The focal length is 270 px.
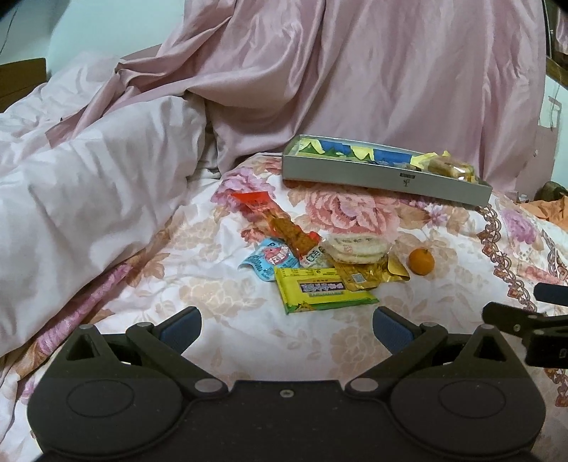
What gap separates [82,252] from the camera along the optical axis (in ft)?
0.666

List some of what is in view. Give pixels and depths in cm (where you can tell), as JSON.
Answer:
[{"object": "grey tray", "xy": [383, 181], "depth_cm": 35.5}, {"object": "round rice cracker pack", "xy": [355, 245], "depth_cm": 30.8}, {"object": "white rumpled duvet", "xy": [82, 199], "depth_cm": 19.9}, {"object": "red packet", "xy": [275, 222], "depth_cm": 35.3}, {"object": "small orange", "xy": [421, 261], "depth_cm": 31.0}, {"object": "orange cloth", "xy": [547, 210]}]

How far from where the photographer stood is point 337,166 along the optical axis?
353 millimetres

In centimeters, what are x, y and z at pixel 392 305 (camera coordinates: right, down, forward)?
(11.5, 6.6, 26.9)

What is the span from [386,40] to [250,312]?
722mm

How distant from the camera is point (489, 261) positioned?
337 millimetres

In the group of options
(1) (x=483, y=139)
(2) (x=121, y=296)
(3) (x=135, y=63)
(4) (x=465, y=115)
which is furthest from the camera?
(1) (x=483, y=139)

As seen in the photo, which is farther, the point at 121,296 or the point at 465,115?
the point at 465,115

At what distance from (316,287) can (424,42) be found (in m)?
0.665

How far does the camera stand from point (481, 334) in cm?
7.2

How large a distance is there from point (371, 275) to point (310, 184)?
0.576 feet

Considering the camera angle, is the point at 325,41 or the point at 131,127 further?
the point at 325,41

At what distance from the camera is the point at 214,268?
0.998ft

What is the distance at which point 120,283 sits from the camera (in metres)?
0.262

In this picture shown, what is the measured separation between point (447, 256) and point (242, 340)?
0.311m

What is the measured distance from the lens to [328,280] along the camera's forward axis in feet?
0.913

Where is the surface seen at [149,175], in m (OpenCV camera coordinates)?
(-0.176, -0.089, 0.300)

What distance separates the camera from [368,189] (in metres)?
0.386
